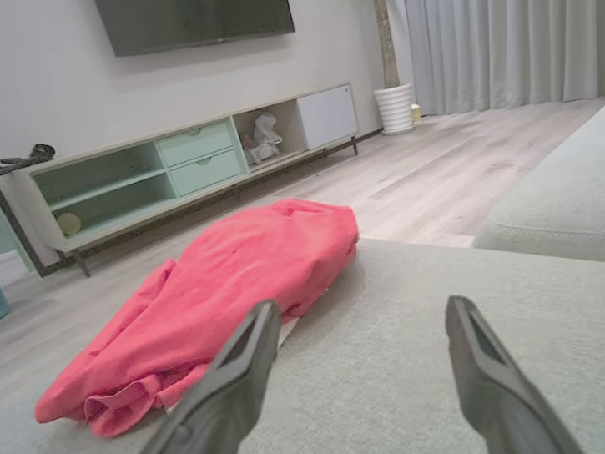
From the viewpoint of this photo, the surface at (224, 133) is 2.36 m away.
From the viewpoint of this photo, the surface at (147, 188) is 2.31 m away.
From the viewpoint of this photo, the surface at (260, 32) is 2.78 m away.
From the viewpoint of this photo, the surface at (604, 266) is 0.34 m away.
From the viewpoint of this photo, the surface at (471, 28) is 3.53 m away.
From the viewpoint of this photo, the surface at (53, 50) is 2.12 m away.
The surface at (336, 165) has a depth from the camera of 2.90 m.
